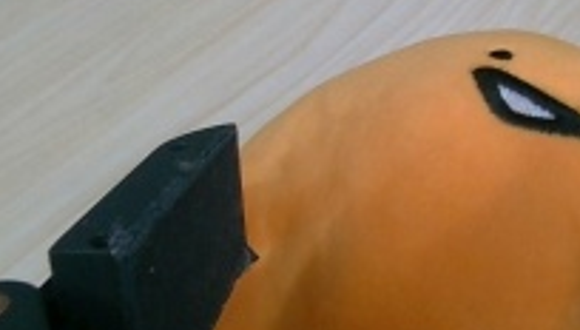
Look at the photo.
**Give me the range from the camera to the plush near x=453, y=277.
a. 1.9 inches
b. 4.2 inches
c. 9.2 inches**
b. 4.2 inches

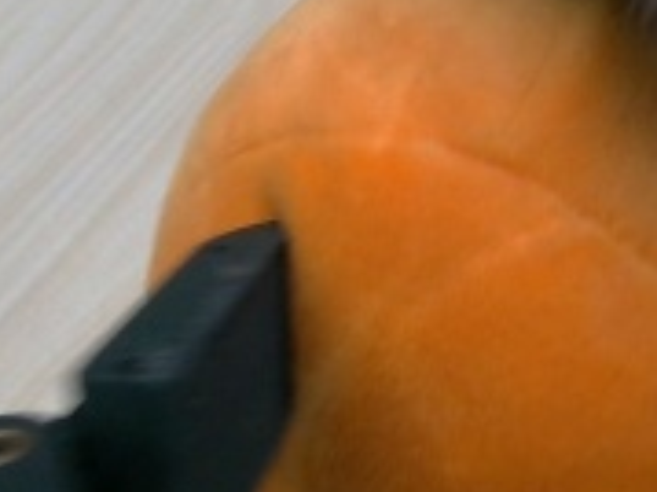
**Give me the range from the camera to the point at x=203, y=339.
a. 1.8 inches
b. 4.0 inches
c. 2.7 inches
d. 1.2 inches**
c. 2.7 inches

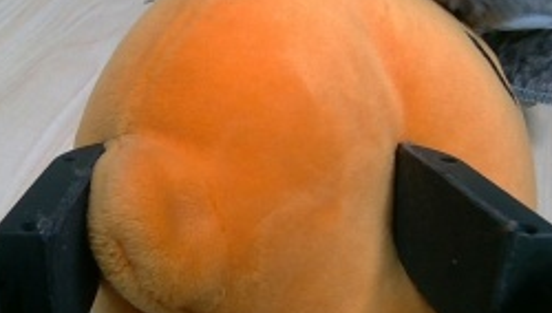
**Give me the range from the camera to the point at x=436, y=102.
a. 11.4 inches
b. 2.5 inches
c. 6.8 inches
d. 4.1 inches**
d. 4.1 inches

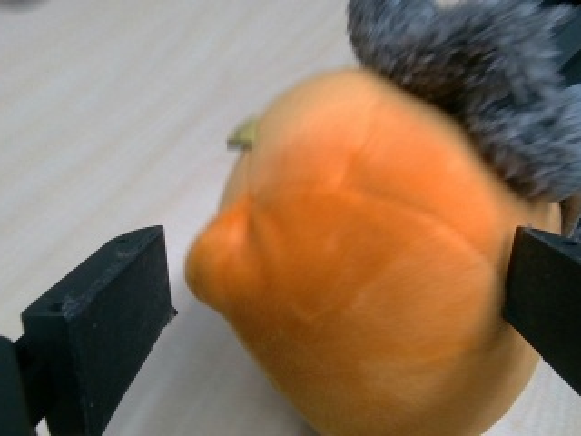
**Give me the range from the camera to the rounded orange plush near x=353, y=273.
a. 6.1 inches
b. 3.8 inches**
b. 3.8 inches

